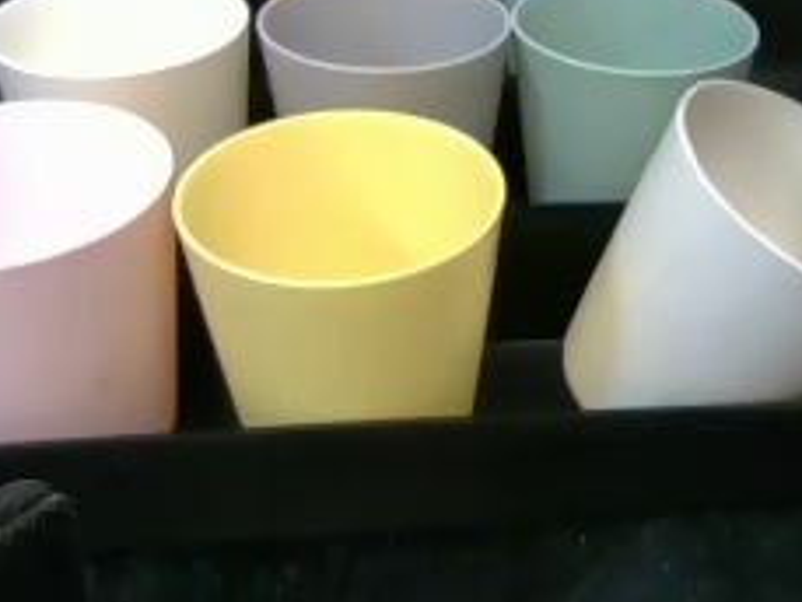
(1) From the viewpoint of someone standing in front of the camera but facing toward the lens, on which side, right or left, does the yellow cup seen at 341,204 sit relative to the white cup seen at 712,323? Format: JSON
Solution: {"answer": "right"}
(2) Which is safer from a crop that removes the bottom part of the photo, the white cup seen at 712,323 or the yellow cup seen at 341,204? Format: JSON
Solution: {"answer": "the yellow cup"}
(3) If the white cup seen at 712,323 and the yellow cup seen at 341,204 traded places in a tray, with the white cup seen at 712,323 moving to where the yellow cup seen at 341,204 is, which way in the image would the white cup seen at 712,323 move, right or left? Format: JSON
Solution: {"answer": "left"}
